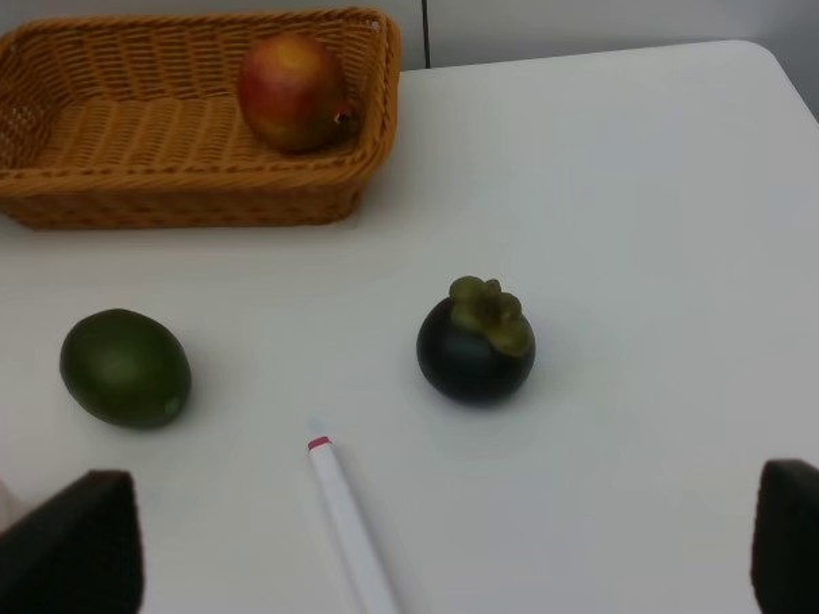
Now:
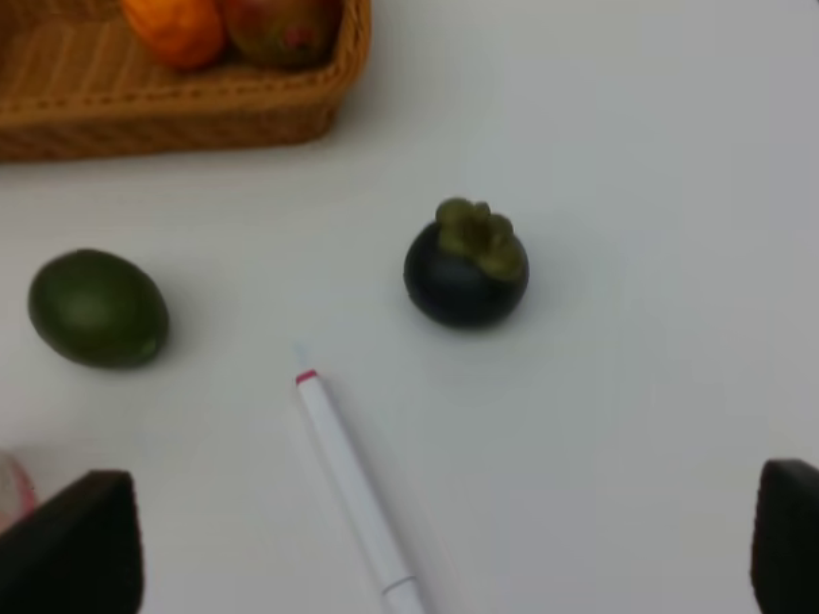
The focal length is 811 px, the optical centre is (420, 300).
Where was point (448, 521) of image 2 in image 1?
[449, 592]
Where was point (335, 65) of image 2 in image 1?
[362, 151]
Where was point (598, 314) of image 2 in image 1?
[601, 397]
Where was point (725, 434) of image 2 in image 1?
[722, 520]
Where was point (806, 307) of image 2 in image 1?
[802, 401]
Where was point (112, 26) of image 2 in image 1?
[155, 105]
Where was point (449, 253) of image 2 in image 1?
[461, 327]
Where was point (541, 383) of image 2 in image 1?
[545, 461]
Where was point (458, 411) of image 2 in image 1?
[464, 484]
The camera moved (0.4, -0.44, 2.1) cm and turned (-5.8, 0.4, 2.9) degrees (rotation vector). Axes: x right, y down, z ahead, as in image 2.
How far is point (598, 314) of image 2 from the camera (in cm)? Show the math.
Match in image 1: (601, 397)
Lens distortion: small
Without the rotation = (601, 397) rotated by (5.8, -0.4, -2.9) degrees = (597, 305)
Shift in y = 305 - 314 = -9 px, too small to triangulate
Depth by eye ≈ 41.7 cm
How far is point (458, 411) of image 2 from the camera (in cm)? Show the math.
Match in image 1: (464, 484)
Lens distortion: small
Without the rotation = (464, 484) rotated by (5.8, -0.4, -2.9) degrees = (465, 397)
Shift in y = 397 - 411 = -14 px
Pixels from centre = 397 - 300 = 97 px
Depth = (focal length * move down - pixels from centre * move ahead) / shift = (811 * (-0.44) - 97 * 2.1) / (-14) = (-356.84 - 203.7) / (-14) = -560.54 / (-14) = 40.0 cm
